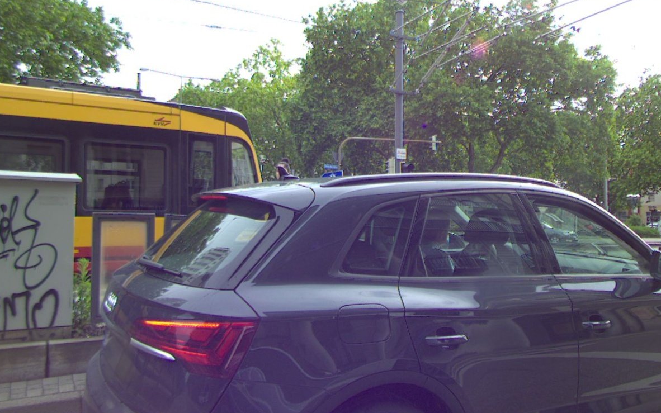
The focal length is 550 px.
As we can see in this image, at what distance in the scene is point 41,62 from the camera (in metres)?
30.9

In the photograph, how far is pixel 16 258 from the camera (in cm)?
420

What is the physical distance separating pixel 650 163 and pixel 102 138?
7945cm

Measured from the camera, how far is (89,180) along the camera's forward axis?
31.9ft

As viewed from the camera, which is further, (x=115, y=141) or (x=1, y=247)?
(x=115, y=141)

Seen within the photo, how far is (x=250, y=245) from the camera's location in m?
2.06

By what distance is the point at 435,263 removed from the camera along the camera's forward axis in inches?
141

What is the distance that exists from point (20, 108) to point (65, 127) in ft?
2.31

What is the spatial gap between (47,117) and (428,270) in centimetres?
828

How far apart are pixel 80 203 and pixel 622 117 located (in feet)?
265

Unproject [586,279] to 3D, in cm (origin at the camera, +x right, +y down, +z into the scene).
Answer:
(139, 38, 295)

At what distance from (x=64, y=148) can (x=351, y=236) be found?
8639 mm

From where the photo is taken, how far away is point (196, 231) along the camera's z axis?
3.10 metres

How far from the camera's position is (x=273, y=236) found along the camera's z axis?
2184mm

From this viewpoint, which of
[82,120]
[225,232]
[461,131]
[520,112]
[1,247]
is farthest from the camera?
[461,131]

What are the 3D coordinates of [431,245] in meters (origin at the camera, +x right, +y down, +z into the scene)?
(0.72, 0.27, 3.84)

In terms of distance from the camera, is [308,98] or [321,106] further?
[321,106]

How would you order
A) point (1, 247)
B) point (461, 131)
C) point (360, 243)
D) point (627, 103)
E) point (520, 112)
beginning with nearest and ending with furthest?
point (360, 243) < point (1, 247) < point (520, 112) < point (461, 131) < point (627, 103)

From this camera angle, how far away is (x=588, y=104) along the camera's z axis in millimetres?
43230

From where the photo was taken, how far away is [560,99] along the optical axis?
148ft

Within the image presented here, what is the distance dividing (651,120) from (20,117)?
264 ft

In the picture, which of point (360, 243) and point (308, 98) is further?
point (308, 98)

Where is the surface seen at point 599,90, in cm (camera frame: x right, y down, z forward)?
(2138, -885, 4293)
